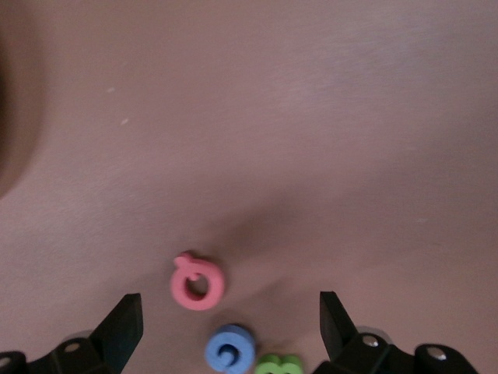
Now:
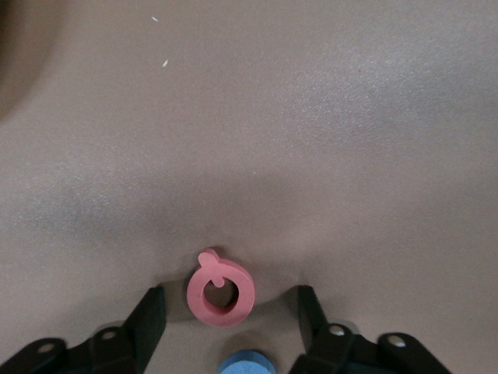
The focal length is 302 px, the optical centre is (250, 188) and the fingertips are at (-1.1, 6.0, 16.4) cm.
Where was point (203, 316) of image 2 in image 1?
[187, 304]
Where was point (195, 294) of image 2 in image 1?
[178, 288]
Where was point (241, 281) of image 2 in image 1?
[212, 274]
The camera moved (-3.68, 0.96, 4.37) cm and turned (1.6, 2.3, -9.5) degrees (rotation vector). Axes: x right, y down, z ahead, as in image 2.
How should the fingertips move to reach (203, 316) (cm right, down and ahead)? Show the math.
In image 1: (187, 304)
Lens distortion: small
With the camera's turn undone = (187, 304) rotated by (-1.6, -2.3, 9.5) degrees = (154, 302)
Shift in x = 154 - 203 = -49 px
Pixels from centre = 154 - 250 = -96 px
Depth = (focal length * move right - pixels from centre * move ahead) / shift = (302 * (-3.68) - (-96) * 4.37) / (-49) = (-1111.36 - (-419.52)) / (-49) = -691.84 / (-49) = 14.1 cm
Right of the camera = (x - centre x) * depth / focal length = (203 - 250) * 14.1 / 302 = -2.2 cm
Down from the camera = (y - centre y) * depth / focal length = (316 - 188) * 14.1 / 302 = 6.0 cm
From the fingertips = (right, down, depth) - fingertips = (-2.2, 6.0, 14.1) - (-1.1, 6.0, 16.4) = (-1.1, 0.0, -2.3) cm
Between the fingers? yes
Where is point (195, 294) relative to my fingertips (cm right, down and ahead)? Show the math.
In image 1: (178, 288)
Lens distortion: small
With the camera's turn undone = (178, 288) rotated by (-1.6, -2.3, 9.5) degrees = (148, 284)
Shift in x = 148 - 195 = -47 px
Pixels from centre = 148 - 250 = -102 px
Depth = (focal length * move right - pixels from centre * move ahead) / shift = (302 * (-3.68) - (-102) * 4.37) / (-47) = (-1111.36 - (-445.74)) / (-47) = -665.62 / (-47) = 14.2 cm
Right of the camera = (x - centre x) * depth / focal length = (195 - 250) * 14.2 / 302 = -2.6 cm
Down from the camera = (y - centre y) * depth / focal length = (294 - 188) * 14.2 / 302 = 5.0 cm
From the fingertips = (right, down, depth) - fingertips = (-2.6, 5.0, 14.2) - (-1.1, 6.0, 16.4) = (-1.5, -1.0, -2.2) cm
Between the fingers? maybe
